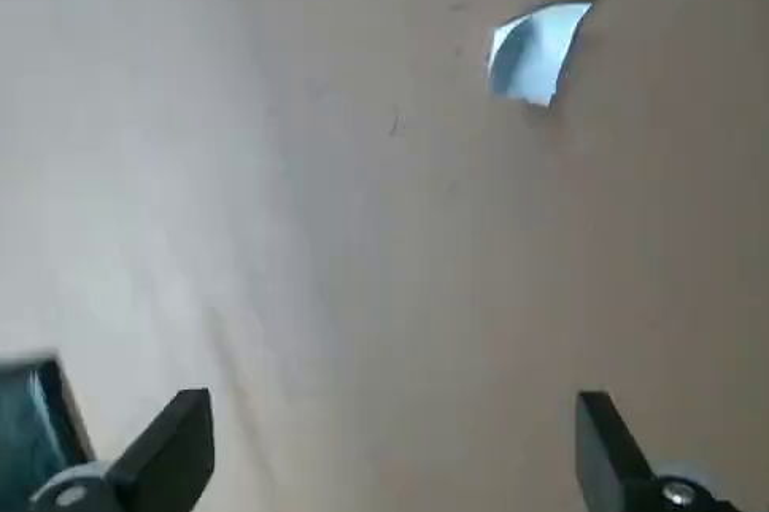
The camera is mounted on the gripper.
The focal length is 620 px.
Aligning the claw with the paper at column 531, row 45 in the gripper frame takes 7 centimetres right and 11 centimetres up.
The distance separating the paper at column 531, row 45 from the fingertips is 27 centimetres.
